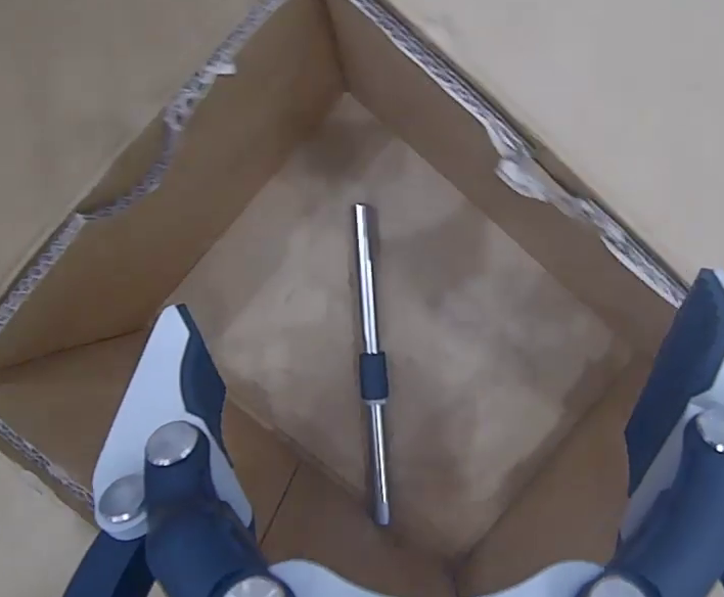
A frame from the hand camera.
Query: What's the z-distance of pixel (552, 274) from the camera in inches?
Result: 14 in.
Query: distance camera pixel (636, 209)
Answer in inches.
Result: 8 in.
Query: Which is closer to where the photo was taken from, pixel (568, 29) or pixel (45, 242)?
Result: Pixel (568, 29).
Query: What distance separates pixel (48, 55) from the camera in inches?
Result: 7 in.
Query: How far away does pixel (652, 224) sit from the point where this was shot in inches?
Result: 8 in.
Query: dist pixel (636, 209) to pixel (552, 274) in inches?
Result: 6 in.
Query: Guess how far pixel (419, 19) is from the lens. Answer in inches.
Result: 7 in.
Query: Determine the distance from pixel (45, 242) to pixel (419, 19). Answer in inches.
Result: 7 in.
